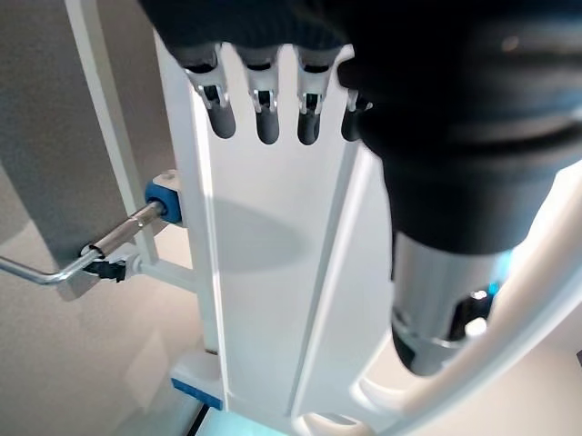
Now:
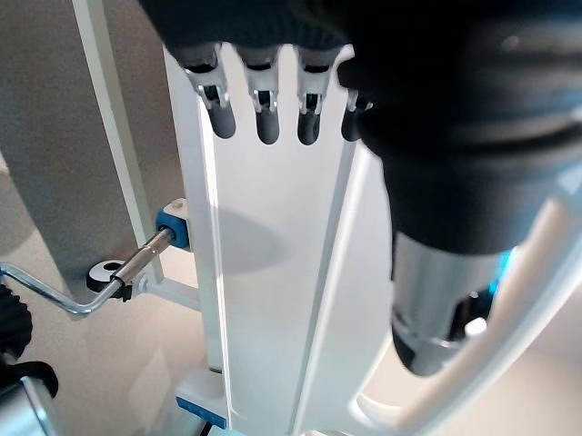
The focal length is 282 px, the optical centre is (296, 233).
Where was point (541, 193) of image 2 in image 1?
on the gripper
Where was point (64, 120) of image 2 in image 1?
[49, 88]
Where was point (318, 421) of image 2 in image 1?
[317, 405]
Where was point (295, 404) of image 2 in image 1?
[293, 387]
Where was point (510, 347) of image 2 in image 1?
[533, 329]
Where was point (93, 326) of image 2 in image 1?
[86, 307]
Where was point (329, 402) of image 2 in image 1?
[329, 386]
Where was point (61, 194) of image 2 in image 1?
[48, 169]
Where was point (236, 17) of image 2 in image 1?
on the gripper
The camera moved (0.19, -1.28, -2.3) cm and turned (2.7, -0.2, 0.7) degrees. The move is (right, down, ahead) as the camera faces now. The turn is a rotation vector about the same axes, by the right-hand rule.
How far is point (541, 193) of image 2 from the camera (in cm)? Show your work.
Match in image 1: it moves with the camera, so can't triangulate
Depth ≈ 5.3 cm
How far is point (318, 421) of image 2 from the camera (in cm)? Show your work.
Match in image 1: (317, 405)
Lens distortion: small
With the camera's turn undone = (317, 405) rotated by (-2.7, 0.2, -0.7) degrees = (321, 424)
Shift in x = 321 − 318 = 3 px, too small to triangulate
Depth ≈ 36.9 cm
